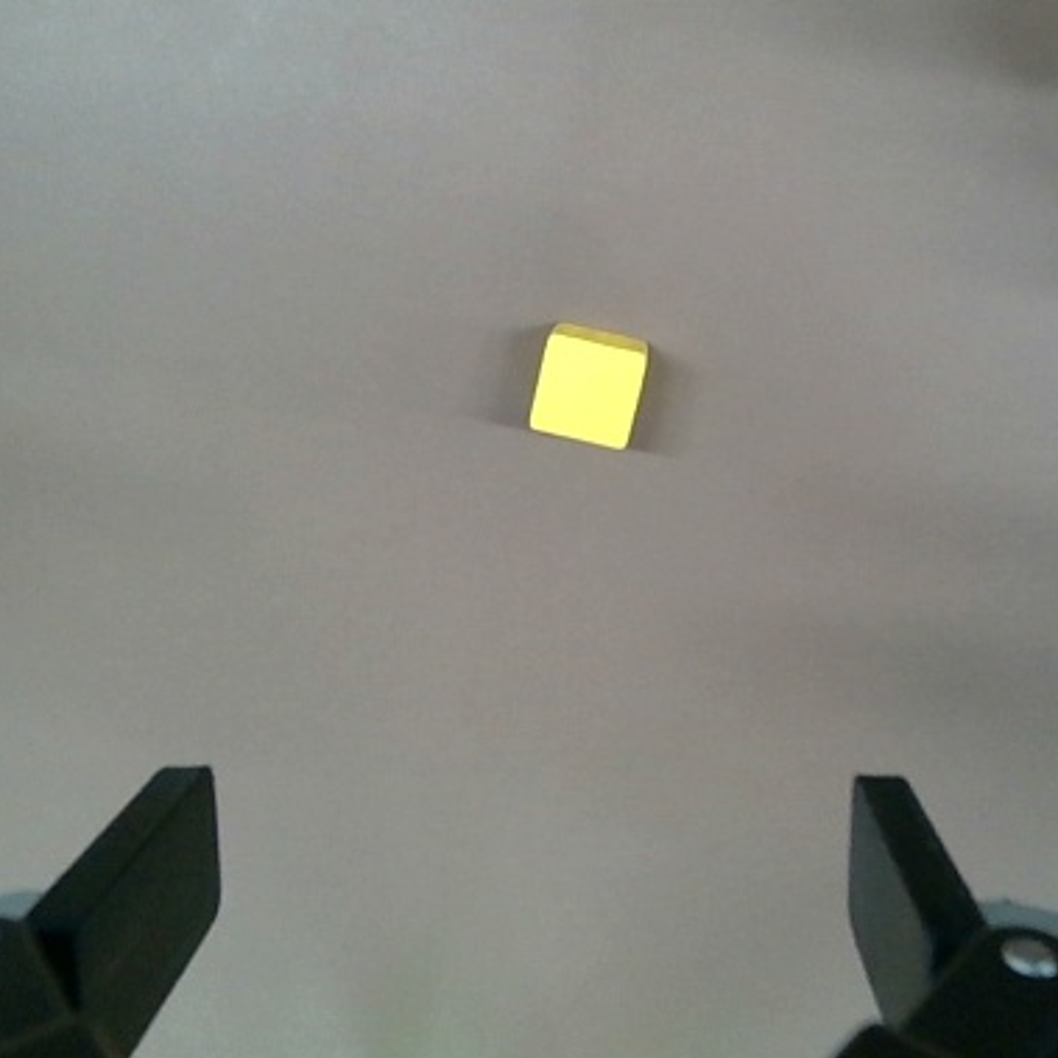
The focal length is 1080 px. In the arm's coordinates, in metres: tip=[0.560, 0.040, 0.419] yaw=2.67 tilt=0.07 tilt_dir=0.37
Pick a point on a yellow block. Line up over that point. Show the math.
Yellow block: pixel (593, 369)
Where the gripper would land: (619, 406)
Offset right in the picture ≈ -0.013 m
Offset up in the picture ≈ 0.018 m
Picture right, in the arm's axes = (cos(yaw), sin(yaw)) = (cos(2.67), sin(2.67)) = (-0.891, 0.454)
Picture up, in the arm's axes = (-sin(yaw), cos(yaw)) = (-0.454, -0.891)
Move = offset right · picture right + offset up · picture up = -0.013 · (-0.891, 0.454) + 0.018 · (-0.454, -0.891) = (0.003, -0.022) m
New position = tip + move = (0.560, 0.040) + (0.003, -0.022) = (0.563, 0.018) m
Length of the move = √(0.003² + (-0.022)²) = 0.022 m
Lined up already (within 0.02 m)? 0.022 ≥ 0.02, so no
